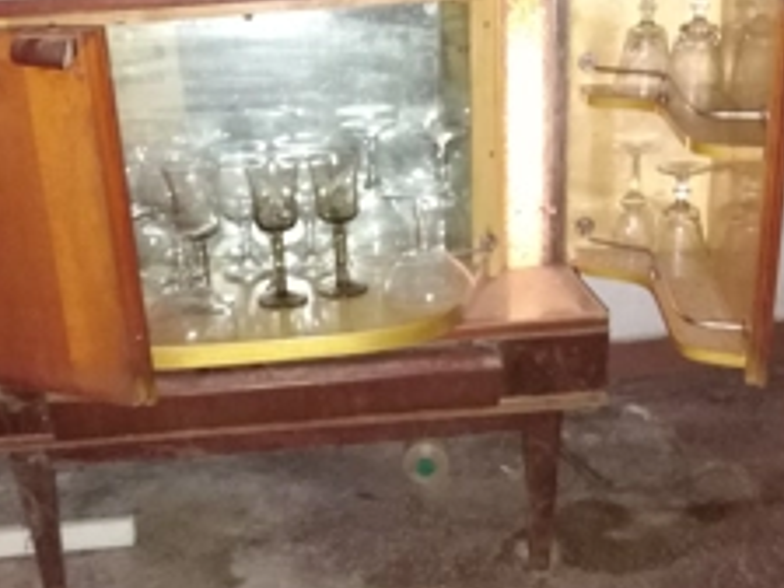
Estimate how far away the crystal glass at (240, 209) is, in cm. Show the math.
Endpoints: (237, 150), (241, 284)
Real size: about 17.9 cm
Apparent size = sqrt((241 - 237)^2 + (284 - 150)^2) = 134 px
Focal length: about 1050 px
Distance from the camera = focal length * real size / apparent size = 1050 * 17.9 / 134 = 140.3 cm
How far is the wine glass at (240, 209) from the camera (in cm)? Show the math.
Endpoints: (237, 150), (241, 284)
Real size: about 17.9 cm
Apparent size = sqrt((241 - 237)^2 + (284 - 150)^2) = 134 px
Distance from the camera = focal length * real size / apparent size = 1050 * 17.9 / 134 = 140.3 cm
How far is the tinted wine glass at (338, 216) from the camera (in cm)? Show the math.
Endpoints: (331, 145), (342, 298)
Real size: about 19.5 cm
Apparent size = sqrt((342 - 331)^2 + (298 - 145)^2) = 153 px
Distance from the camera = focal length * real size / apparent size = 1050 * 19.5 / 153 = 133.8 cm
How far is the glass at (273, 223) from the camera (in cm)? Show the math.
Endpoints: (270, 160), (283, 310)
Real size: about 18.7 cm
Apparent size = sqrt((283 - 270)^2 + (310 - 160)^2) = 151 px
Distance from the camera = focal length * real size / apparent size = 1050 * 18.7 / 151 = 130.0 cm
